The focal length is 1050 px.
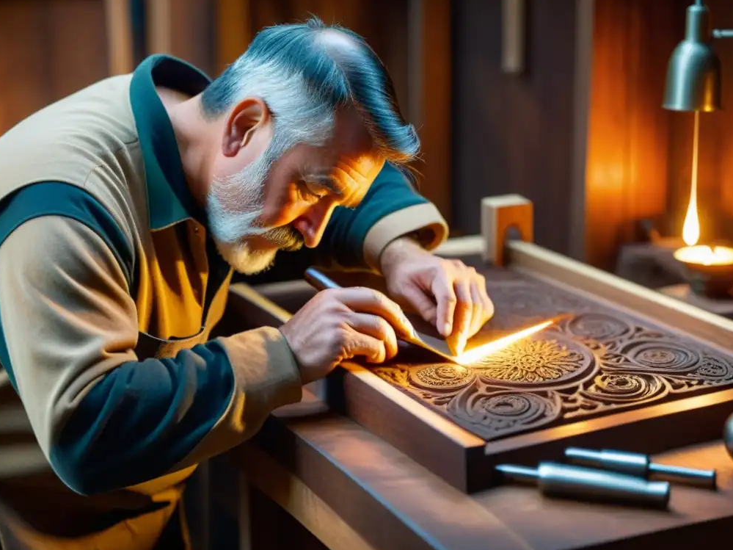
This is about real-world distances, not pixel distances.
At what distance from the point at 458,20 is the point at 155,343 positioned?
1.84 m

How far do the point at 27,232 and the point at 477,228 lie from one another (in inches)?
81.4

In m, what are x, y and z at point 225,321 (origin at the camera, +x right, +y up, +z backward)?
(-0.28, -0.09, -2.11)

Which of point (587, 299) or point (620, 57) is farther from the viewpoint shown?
point (620, 57)

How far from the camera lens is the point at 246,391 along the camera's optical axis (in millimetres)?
1495

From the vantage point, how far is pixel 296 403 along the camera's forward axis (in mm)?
1702

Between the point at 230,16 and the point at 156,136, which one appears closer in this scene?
the point at 156,136

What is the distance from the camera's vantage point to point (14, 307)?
141 cm

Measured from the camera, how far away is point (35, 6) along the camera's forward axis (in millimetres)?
2994

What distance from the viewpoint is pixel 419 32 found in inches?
125

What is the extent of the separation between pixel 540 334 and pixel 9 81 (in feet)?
6.32

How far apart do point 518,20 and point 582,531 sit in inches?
73.3

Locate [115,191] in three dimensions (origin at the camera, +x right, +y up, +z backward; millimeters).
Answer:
(-377, 126, -1580)

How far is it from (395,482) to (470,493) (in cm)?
11

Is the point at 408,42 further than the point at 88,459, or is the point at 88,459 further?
the point at 408,42

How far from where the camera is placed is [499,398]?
1554 millimetres

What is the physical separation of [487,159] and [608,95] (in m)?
0.61

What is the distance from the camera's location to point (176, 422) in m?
1.44

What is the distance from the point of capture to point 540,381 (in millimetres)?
1610

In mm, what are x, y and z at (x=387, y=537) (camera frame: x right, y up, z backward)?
(26, -339, -1357)

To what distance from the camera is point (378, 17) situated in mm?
3191

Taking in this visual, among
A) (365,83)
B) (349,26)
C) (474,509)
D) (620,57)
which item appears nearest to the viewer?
(474,509)

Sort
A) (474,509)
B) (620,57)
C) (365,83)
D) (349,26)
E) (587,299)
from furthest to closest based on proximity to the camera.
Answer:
(349,26) > (620,57) > (587,299) > (365,83) > (474,509)
